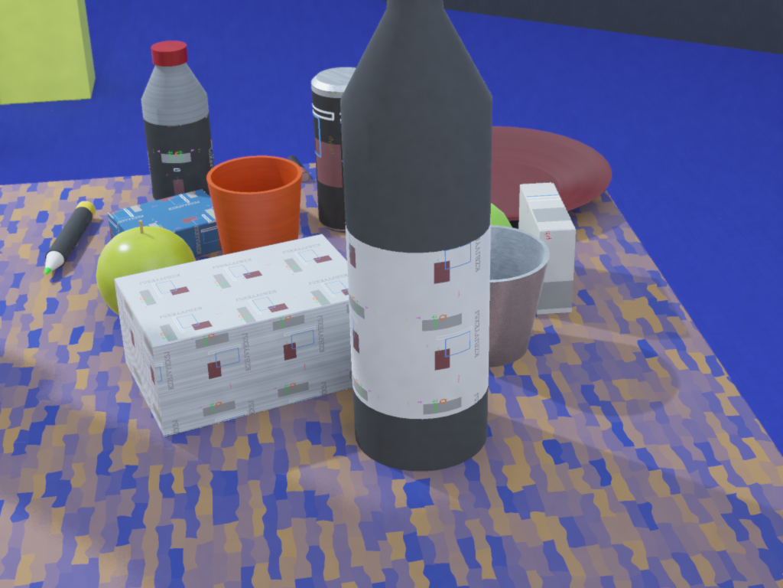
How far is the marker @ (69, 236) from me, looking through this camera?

110 cm from the camera.

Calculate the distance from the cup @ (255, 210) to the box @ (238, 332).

Looks like 15 cm.

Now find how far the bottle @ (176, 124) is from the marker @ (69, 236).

roughly 13 cm

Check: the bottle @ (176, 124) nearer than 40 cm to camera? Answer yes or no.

no

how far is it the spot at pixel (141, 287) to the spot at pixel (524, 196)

~31 cm

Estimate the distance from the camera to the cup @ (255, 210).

97 cm or so.

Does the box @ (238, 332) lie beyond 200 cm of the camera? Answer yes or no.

no

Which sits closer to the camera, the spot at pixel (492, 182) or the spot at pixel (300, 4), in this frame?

The spot at pixel (492, 182), I think.

